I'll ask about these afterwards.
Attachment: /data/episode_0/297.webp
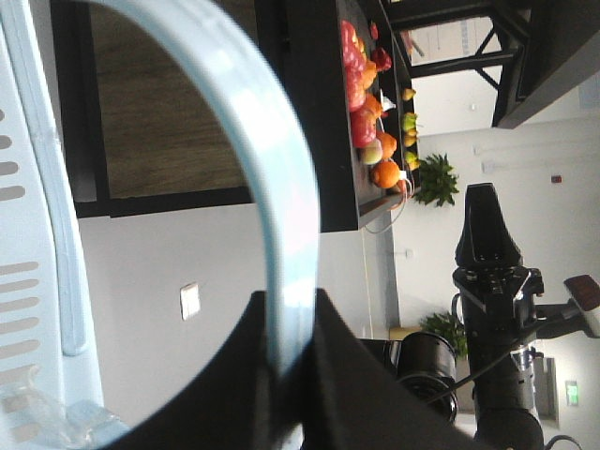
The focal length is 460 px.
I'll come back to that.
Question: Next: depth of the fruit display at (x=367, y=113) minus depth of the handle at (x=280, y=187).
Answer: The additional distance from the camera to the fruit display at (x=367, y=113), beyond the handle at (x=280, y=187), is 1.013 metres.

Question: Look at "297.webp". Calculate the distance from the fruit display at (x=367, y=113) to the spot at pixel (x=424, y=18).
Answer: In the real scene, the fruit display at (x=367, y=113) and the spot at pixel (x=424, y=18) are separated by 1.082 metres, point to point.

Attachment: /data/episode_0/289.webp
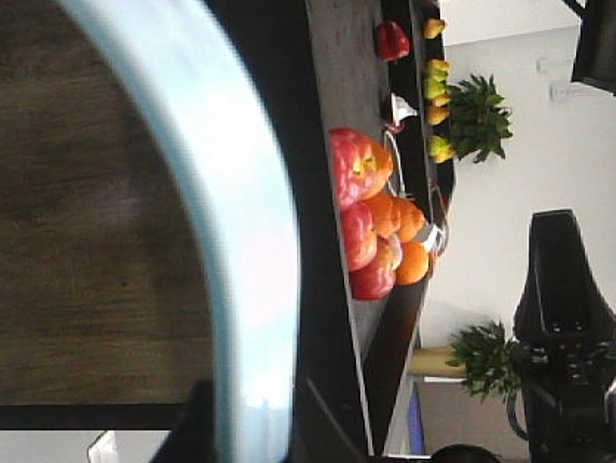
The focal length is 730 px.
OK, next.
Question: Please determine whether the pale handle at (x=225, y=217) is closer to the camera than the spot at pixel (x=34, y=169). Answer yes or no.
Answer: yes

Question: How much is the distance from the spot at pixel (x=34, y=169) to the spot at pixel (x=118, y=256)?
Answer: The 3D distance between the spot at pixel (x=34, y=169) and the spot at pixel (x=118, y=256) comes to 0.152 metres.

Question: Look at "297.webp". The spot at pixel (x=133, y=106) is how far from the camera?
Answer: The camera sees the spot at pixel (x=133, y=106) at a depth of 1.113 metres.

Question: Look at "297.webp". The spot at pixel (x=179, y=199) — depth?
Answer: The depth of the spot at pixel (x=179, y=199) is 1.086 metres.

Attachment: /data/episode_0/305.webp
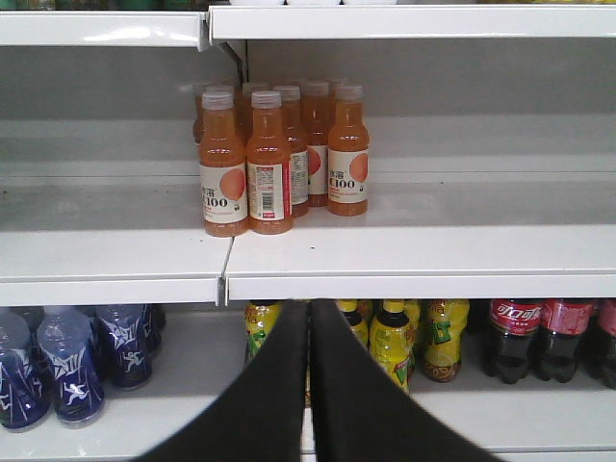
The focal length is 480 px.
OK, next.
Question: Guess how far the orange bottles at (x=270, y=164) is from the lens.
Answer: The depth of the orange bottles at (x=270, y=164) is 0.643 metres.

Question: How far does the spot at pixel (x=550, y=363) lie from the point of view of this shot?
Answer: The spot at pixel (x=550, y=363) lies at roughly 0.807 metres from the camera.

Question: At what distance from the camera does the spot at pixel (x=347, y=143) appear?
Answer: From the viewpoint of this photo, the spot at pixel (x=347, y=143) is 0.707 metres away.

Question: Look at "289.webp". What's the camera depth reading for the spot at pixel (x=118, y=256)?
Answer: As far as I can tell, the spot at pixel (x=118, y=256) is 0.869 metres from the camera.

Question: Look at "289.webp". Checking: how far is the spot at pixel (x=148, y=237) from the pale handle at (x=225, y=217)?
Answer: Going straight from the spot at pixel (x=148, y=237) to the pale handle at (x=225, y=217) covers 0.817 metres.

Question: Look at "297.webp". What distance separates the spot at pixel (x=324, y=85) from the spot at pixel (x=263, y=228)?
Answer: The distance of the spot at pixel (x=324, y=85) from the spot at pixel (x=263, y=228) is about 0.867 metres.

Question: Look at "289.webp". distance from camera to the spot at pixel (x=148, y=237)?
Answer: The camera sees the spot at pixel (x=148, y=237) at a depth of 0.857 metres.

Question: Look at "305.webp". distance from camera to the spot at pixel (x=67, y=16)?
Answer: Looking through the camera, the spot at pixel (x=67, y=16) is about 0.456 metres away.

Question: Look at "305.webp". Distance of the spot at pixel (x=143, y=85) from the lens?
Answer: The depth of the spot at pixel (x=143, y=85) is 0.825 metres.

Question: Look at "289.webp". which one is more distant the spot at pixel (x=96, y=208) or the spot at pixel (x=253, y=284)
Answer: Of the two, the spot at pixel (x=96, y=208) and the spot at pixel (x=253, y=284), the farther is the spot at pixel (x=96, y=208).

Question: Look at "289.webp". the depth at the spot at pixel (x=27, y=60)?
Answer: As far as I can tell, the spot at pixel (x=27, y=60) is 0.864 metres from the camera.

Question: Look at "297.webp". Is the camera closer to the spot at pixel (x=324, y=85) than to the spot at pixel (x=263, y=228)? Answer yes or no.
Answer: no

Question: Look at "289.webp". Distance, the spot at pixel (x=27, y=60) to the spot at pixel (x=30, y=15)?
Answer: The distance from the spot at pixel (x=27, y=60) to the spot at pixel (x=30, y=15) is 0.053 metres.

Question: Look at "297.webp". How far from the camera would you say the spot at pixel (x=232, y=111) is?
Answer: The spot at pixel (x=232, y=111) sits 0.082 metres from the camera.

